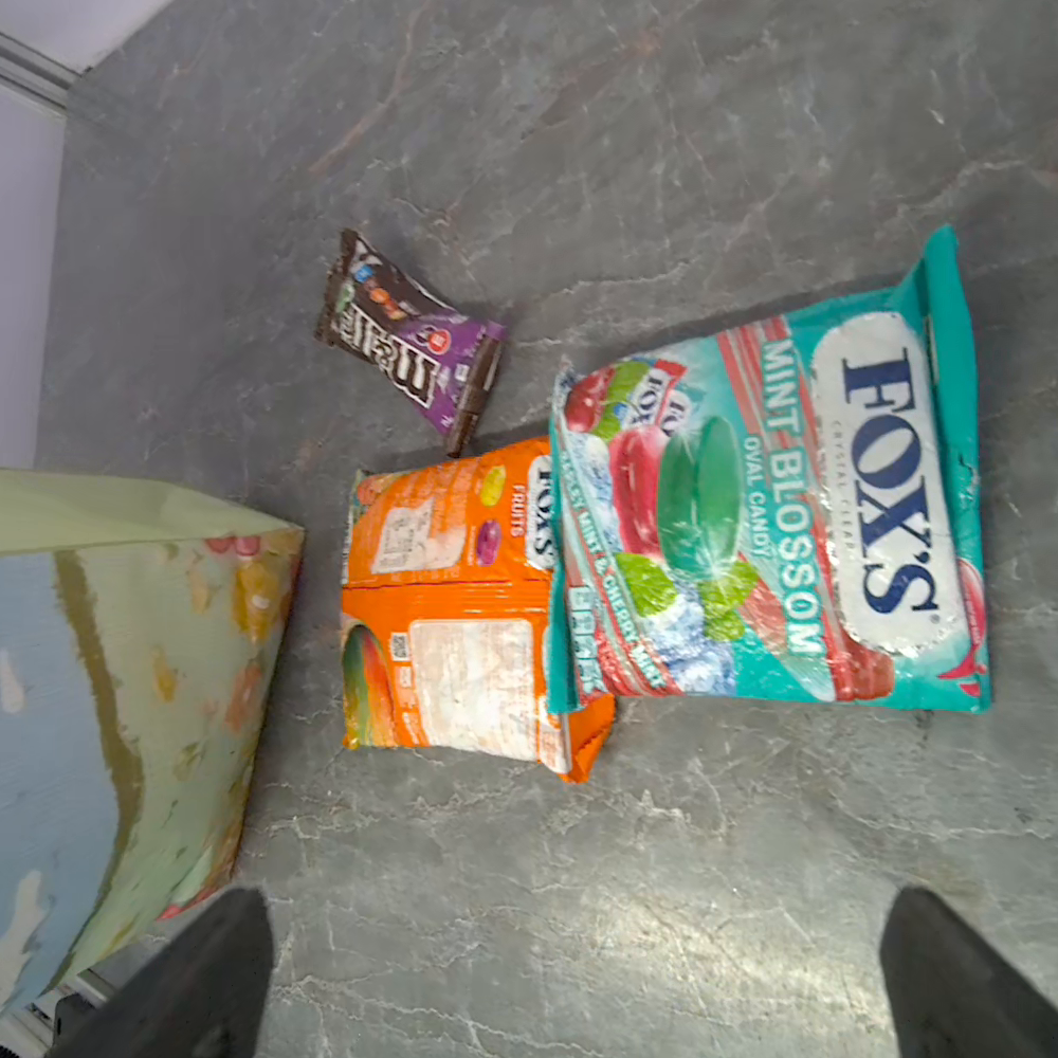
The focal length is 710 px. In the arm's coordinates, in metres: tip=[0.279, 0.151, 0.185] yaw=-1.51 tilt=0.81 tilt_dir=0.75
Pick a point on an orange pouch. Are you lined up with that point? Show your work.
Orange pouch: pixel (453, 534)
Where the gripper would land if it went straight down: (859, 758)
Error right in the picture ≈ -0.152 m
Error up in the picture ≈ 0.075 m
Picture right, in the arm's axes = (cos(yaw), sin(yaw)) = (cos(-1.51), sin(-1.51)) = (0.061, -0.998)
Picture up, in the arm's axes = (-sin(yaw), cos(yaw)) = (0.998, 0.061)
Move = error right * picture right + error up * picture up = -0.152 * (0.061, -0.998) + 0.075 * (0.998, 0.061) = (0.066, 0.156) m
Target = tip + move = (0.279, 0.151) + (0.066, 0.156) = (0.345, 0.307) m
Length of the move = sqrt(0.066^2 + 0.156^2) = 0.169 m
Lined up (within 0.02 m)? 0.169 >= 0.02, so no
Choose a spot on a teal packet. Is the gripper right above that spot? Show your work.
Teal packet: pixel (764, 455)
Where the gripper would land if it went straight down: (859, 758)
Error right in the picture ≈ -0.018 m
Error up in the picture ≈ 0.090 m
Picture right, in the arm's axes = (cos(yaw), sin(yaw)) = (cos(-1.51), sin(-1.51)) = (0.061, -0.998)
Picture up, in the arm's axes = (-sin(yaw), cos(yaw)) = (0.998, 0.061)
Move = error right * picture right + error up * picture up = -0.018 * (0.061, -0.998) + 0.090 * (0.998, 0.061) = (0.089, 0.023) m
Target = tip + move = (0.279, 0.151) + (0.089, 0.023) = (0.368, 0.174) m
Length of the move = sqrt(0.089^2 + 0.023^2) = 0.092 m
Lined up (within 0.02 m)? 0.092 >= 0.02, so no
